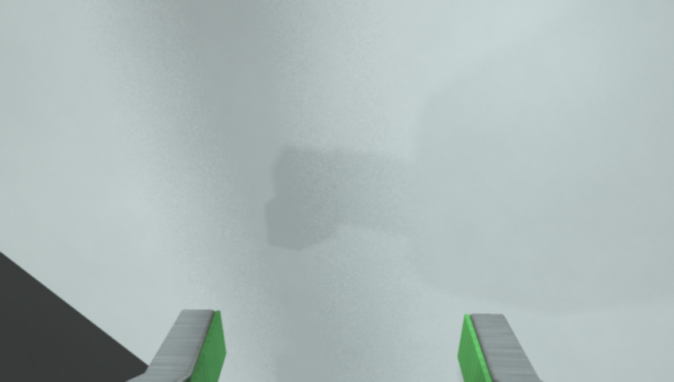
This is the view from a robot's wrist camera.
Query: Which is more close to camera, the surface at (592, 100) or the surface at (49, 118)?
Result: The surface at (592, 100).
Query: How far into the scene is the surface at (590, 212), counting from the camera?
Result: About 125 millimeters.
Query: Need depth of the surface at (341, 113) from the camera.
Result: About 128 millimeters.
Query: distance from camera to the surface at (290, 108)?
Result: About 131 millimeters.
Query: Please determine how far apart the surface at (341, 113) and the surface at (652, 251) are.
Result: About 93 millimeters.
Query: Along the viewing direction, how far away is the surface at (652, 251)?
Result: About 126 millimeters.
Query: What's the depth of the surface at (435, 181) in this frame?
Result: About 132 millimeters.
